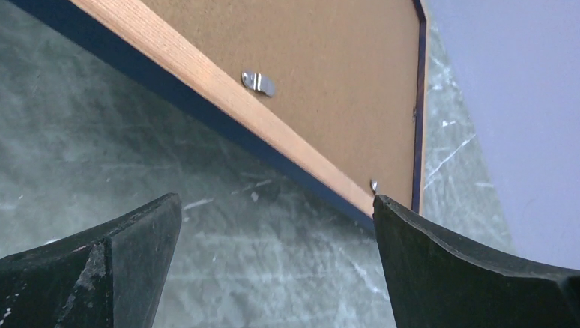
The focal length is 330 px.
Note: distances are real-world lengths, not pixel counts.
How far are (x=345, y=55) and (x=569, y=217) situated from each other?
18.66 inches

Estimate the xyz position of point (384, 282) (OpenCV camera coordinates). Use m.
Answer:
(0.099, 0.125, 0.343)

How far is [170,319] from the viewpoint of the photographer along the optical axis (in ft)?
0.711

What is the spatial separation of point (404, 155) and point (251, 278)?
0.210 m

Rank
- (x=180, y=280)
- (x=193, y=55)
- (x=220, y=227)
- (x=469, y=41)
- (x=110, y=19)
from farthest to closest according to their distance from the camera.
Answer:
(x=469, y=41) → (x=220, y=227) → (x=180, y=280) → (x=193, y=55) → (x=110, y=19)

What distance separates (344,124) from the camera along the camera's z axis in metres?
0.236

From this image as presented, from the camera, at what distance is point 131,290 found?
103 mm

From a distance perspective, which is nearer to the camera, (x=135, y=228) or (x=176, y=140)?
(x=135, y=228)

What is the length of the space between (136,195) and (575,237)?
599 millimetres

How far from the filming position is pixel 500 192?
0.546 metres

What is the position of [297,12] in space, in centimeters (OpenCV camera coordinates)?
(0.5, -9.0, 19.2)

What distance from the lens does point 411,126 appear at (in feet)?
1.264

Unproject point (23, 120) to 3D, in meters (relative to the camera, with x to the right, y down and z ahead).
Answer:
(-0.161, -0.026, 0.194)

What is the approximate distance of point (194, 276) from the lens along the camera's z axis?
0.761ft

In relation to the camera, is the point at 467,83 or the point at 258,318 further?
the point at 467,83

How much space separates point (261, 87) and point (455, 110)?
1.533ft

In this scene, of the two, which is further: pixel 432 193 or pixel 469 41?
pixel 469 41

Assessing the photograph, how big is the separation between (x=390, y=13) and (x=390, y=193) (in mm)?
196

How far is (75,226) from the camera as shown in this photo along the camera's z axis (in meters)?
0.197

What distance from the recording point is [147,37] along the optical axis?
104mm

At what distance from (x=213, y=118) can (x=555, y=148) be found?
21.43 inches

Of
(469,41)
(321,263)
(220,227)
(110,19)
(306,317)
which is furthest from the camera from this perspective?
(469,41)

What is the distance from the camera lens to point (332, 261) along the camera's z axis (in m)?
0.308
